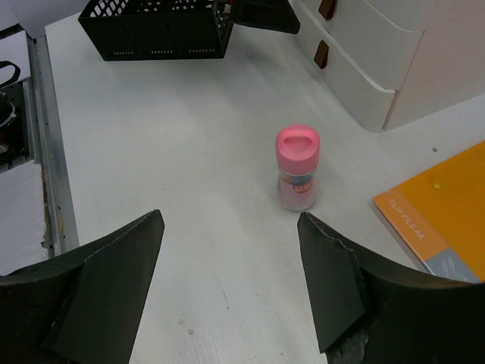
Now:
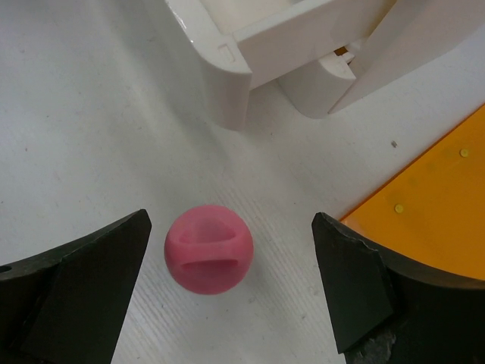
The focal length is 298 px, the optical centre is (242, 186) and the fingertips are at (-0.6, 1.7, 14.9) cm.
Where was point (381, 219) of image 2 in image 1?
[421, 191]
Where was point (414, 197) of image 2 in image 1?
[450, 180]
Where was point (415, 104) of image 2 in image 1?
[452, 126]
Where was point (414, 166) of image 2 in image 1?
[449, 160]
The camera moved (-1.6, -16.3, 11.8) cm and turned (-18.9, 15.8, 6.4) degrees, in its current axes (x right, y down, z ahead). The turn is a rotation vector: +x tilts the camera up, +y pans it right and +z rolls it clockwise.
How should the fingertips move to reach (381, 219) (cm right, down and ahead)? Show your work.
In image 1: (421, 191)
Lens distortion: small
Corrected for the turn = (421, 191) rotated by (18.9, -15.8, -6.4) degrees = (323, 80)
Disparity in y = 80 - 219 = -139 px
Pixels from centre = 80 - 186 = -106 px
Depth = (focal length * move down - pixels from centre * move ahead) / disparity = (298 * (-16.3) - (-106) * 11.8) / (-139) = (-4857.4 - (-1250.8)) / (-139) = -3606.6 / (-139) = 25.9 cm
Right of the camera = (x - centre x) * depth / focal length = (381 - 242) * 25.9 / 298 = 12.1 cm
Down from the camera = (y - centre y) * depth / focal length = (219 - 186) * 25.9 / 298 = 2.9 cm
From the fingertips = (right, down, depth) - fingertips = (12.1, 2.9, 25.9) - (-0.6, 1.7, 14.9) = (12.7, 1.2, 11.0) cm
Between the fingers? no
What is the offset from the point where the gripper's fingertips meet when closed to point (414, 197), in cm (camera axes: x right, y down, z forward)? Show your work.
In image 1: (450, 180)
Lens distortion: small
Corrected for the turn = (450, 180) rotated by (18.9, -15.8, -6.4) degrees = (348, 67)
Disparity in y = 67 - 197 = -130 px
Pixels from centre = 67 - 186 = -119 px
Depth = (focal length * move down - pixels from centre * move ahead) / disparity = (298 * (-16.3) - (-119) * 11.8) / (-130) = (-4857.4 - (-1404.2)) / (-130) = -3453.2 / (-130) = 26.6 cm
Right of the camera: about 15.6 cm
Down from the camera: about 1.0 cm
From the fingertips = (right, down, depth) - fingertips = (15.6, 1.0, 26.6) - (-0.6, 1.7, 14.9) = (16.2, -0.7, 11.7) cm
Between the fingers? no
